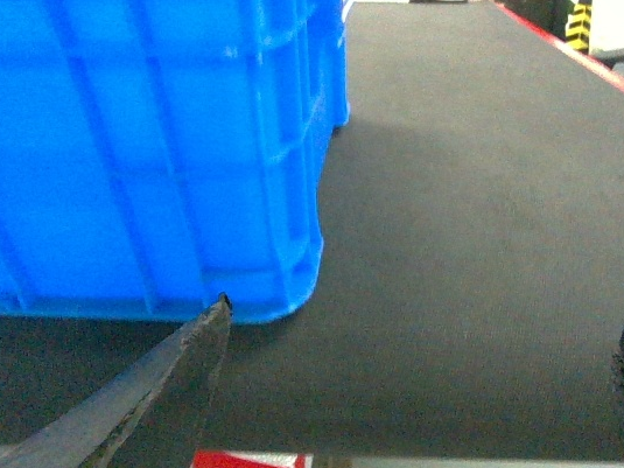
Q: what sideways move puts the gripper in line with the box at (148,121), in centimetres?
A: 9.5 centimetres to the left
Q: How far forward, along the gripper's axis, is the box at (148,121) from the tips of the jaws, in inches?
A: Around 3.8 inches
